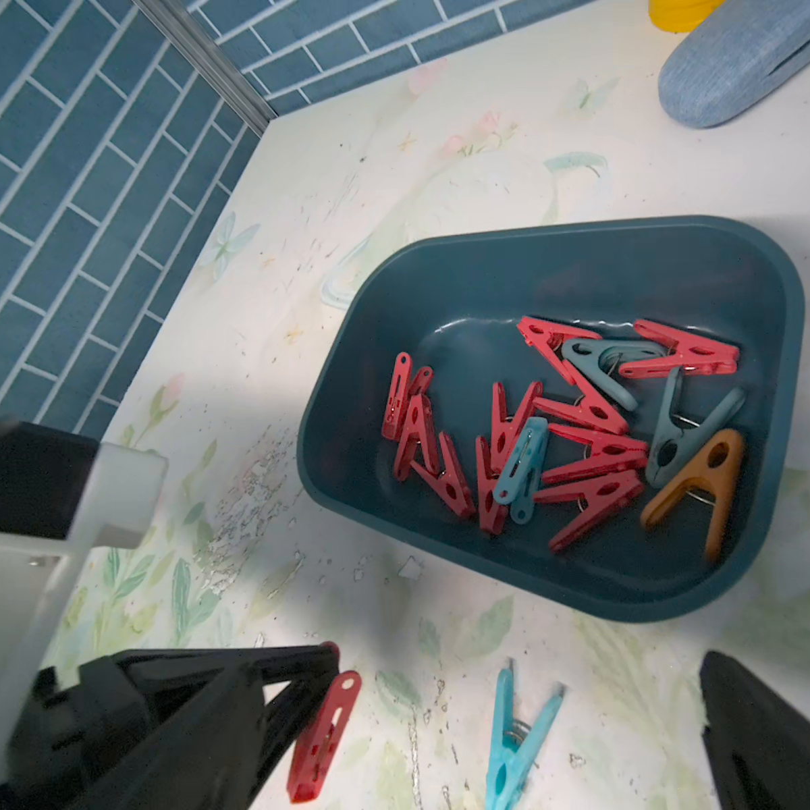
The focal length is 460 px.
1. by how far is the blue clothespin at pixel (518, 740) above or below the gripper axis in the wrist cam image
(Unit: centimeters) Count down as positive.
13.7
2. the 3d offset from hand to the light blue oblong case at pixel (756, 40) in hand frame
(Unit: centimeters) Use signs: + is right and down and forward.
(16.5, -15.4, 26.8)
3. does the red clip at pixel (607, 493) fall within 31 cm of gripper tips
Return a boolean.
True
4. Distance from the jaw tips to the blue clothespin at pixel (518, 740) along the approach axis, in centimeters?
6.9
5. left or right to line up w/ the blue clothespin at pixel (518, 740)?
right
